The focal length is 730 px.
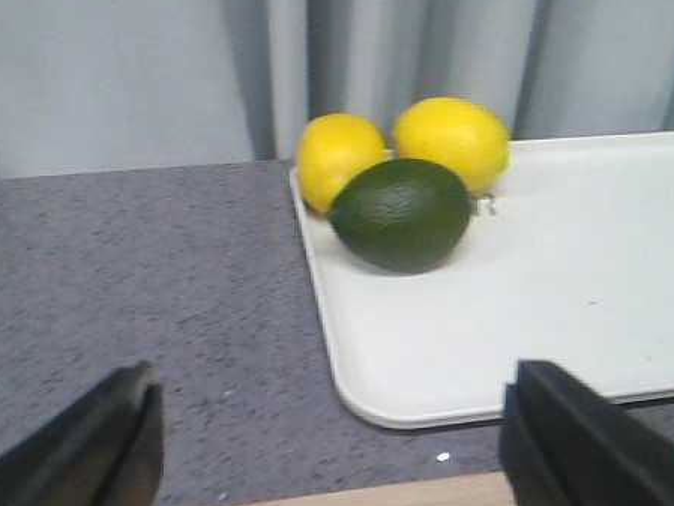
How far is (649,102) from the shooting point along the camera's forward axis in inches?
24.48

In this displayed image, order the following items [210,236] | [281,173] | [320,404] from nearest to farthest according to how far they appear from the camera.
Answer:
[320,404] < [210,236] < [281,173]

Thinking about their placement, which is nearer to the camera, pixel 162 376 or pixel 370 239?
pixel 162 376

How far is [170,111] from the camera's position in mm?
539

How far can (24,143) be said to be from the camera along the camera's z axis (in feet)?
1.749

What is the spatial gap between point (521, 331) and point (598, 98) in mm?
297

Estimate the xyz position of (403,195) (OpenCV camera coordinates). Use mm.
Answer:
(38, -33, 423)

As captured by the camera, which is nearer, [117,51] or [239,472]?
[239,472]

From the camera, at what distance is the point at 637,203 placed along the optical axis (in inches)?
20.98

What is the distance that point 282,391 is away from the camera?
1.230ft

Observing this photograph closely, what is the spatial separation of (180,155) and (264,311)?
0.191 metres

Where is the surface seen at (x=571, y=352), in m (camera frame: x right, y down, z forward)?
(0.126, 0.053, 0.401)

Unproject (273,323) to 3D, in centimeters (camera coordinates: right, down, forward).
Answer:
(-3.6, 4.0, 41.7)

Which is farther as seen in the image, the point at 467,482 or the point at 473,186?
the point at 473,186

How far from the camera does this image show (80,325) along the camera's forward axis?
0.412m

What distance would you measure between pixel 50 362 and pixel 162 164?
8.52 inches

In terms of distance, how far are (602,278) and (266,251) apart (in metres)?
0.210

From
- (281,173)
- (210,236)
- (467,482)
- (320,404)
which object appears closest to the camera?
(467,482)

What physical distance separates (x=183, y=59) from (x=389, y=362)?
0.270 m

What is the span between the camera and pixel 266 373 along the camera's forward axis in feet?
1.261

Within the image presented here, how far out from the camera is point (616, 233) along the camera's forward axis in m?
0.499

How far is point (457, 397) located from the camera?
1.214ft

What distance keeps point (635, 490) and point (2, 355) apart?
1.231 feet
